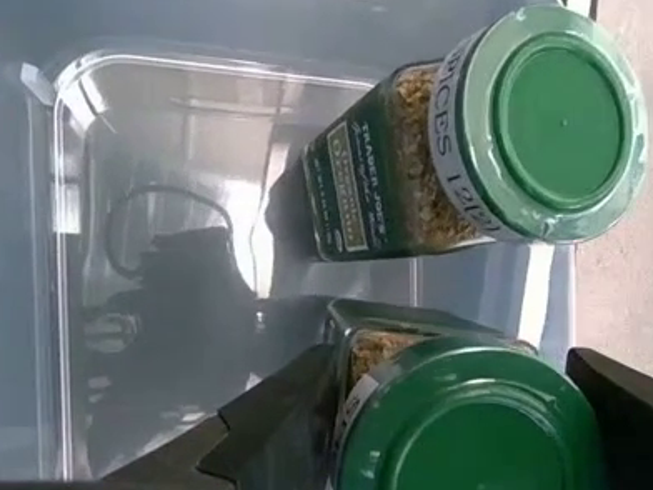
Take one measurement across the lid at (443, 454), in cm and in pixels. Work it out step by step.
Actual size ≈ 4.0 cm
Opposite edges: (344, 453), (599, 456)
Size in the image = √((599 - 344)² + (456 - 453)²) = 255 px
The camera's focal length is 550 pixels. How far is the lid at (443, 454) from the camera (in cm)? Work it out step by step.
Depth = focal length · actual size / size in the image = 550 · 4.0 / 255 = 8.6 cm
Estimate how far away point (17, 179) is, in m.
0.161
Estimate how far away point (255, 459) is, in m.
0.063
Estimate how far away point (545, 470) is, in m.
0.082
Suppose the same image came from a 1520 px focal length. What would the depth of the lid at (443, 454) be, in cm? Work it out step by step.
Depth = focal length · actual size / size in the image = 1520 · 4.0 / 255 = 23.8 cm
